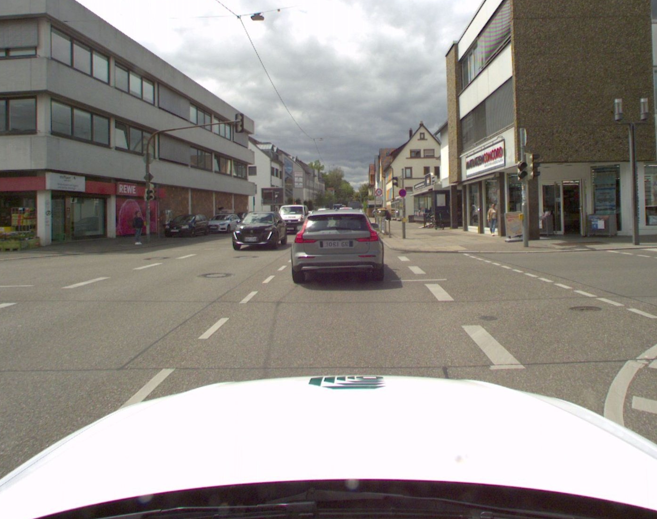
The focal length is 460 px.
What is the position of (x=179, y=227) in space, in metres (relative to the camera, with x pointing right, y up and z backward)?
(-9.29, 2.08, -28.68)

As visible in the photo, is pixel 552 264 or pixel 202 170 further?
pixel 202 170

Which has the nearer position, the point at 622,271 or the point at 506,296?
the point at 506,296

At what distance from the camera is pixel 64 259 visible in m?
17.0

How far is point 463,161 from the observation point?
82.5 feet

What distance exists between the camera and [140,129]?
29.8 metres

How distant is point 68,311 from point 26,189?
1790 centimetres

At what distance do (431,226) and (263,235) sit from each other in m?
18.1

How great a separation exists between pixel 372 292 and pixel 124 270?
7.58m

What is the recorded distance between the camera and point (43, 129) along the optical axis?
21.4 metres

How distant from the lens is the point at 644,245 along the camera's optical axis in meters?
13.8

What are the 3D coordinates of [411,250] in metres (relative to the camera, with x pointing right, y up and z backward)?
(3.02, 0.40, -16.56)

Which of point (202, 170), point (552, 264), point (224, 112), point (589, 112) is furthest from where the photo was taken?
point (224, 112)

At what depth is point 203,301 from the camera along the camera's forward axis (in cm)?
760

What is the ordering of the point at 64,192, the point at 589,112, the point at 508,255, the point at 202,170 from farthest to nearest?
the point at 202,170 → the point at 64,192 → the point at 589,112 → the point at 508,255

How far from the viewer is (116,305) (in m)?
7.47

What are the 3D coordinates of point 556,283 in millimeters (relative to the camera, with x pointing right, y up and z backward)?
(4047, -397, -8081)

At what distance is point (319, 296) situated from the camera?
25.5ft

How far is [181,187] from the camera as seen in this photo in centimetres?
3589

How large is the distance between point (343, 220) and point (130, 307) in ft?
15.4

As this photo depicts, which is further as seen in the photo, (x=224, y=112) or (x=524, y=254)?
(x=224, y=112)

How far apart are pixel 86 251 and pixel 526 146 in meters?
18.1

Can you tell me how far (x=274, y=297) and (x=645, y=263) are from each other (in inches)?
330
